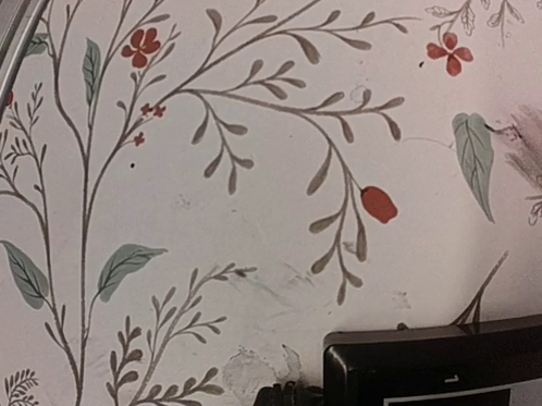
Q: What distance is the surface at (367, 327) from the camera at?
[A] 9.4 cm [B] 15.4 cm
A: A
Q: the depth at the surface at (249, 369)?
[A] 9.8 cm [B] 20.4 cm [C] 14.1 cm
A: A
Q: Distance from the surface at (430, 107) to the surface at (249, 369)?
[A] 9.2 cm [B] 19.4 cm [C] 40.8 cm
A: A
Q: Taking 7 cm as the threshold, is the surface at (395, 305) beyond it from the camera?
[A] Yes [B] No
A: A
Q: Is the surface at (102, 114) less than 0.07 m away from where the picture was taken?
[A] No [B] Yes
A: A
